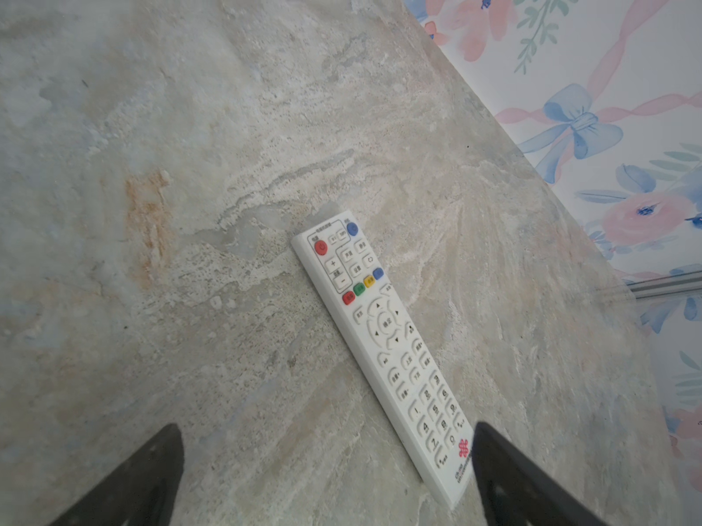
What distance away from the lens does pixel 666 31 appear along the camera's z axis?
1.317 ft

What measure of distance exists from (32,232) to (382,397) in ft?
0.614

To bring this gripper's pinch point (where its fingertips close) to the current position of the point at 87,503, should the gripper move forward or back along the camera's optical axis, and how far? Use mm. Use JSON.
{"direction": "back", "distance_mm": 30}

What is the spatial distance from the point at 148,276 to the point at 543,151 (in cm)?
62.7

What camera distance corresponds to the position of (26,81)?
119 millimetres

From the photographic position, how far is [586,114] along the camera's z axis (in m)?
0.490

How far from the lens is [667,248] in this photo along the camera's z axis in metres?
0.673

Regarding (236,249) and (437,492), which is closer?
(236,249)

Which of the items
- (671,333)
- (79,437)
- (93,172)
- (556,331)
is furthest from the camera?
(671,333)

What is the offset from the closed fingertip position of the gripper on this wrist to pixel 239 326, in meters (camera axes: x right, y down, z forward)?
(-0.050, -0.021, 0.057)

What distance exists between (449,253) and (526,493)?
0.775 feet

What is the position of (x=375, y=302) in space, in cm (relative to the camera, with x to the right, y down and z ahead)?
(1.5, 2.4, 19.1)

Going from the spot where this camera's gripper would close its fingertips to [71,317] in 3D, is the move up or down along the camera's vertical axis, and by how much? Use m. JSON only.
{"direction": "up", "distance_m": 0.033}

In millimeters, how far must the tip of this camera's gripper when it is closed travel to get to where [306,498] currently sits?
84

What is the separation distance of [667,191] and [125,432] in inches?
32.07

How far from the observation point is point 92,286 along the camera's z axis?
11.5cm

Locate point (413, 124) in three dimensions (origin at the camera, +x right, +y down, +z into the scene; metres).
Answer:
(0.063, -0.135, 0.317)

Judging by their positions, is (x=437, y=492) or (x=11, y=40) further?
(x=437, y=492)

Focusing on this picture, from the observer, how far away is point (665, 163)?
532 millimetres

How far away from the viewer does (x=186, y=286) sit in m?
0.138

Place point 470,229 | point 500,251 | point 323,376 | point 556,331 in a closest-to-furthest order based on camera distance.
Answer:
point 323,376 → point 470,229 → point 500,251 → point 556,331

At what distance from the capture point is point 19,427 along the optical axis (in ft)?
0.302

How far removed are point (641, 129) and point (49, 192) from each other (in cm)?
70.7

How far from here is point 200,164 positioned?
6.26 inches

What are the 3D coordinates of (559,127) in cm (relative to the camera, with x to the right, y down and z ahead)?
(33.4, -20.5, 51.2)

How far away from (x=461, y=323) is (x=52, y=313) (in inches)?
10.95

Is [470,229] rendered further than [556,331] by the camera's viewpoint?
No
